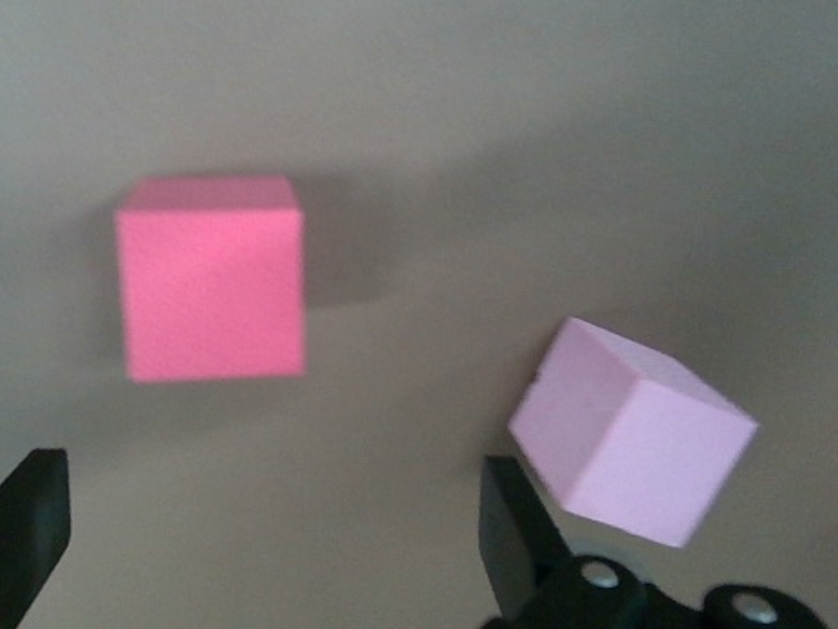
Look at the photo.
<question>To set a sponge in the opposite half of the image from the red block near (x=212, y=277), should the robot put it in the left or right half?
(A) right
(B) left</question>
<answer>A</answer>
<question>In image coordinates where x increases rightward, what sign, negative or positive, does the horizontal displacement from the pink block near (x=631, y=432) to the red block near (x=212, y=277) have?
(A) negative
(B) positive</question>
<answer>A</answer>
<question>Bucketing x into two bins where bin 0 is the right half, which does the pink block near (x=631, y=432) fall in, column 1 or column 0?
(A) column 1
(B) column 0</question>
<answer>B</answer>
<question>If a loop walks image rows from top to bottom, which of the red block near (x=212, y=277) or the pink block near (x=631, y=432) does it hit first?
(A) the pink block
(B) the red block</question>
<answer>B</answer>
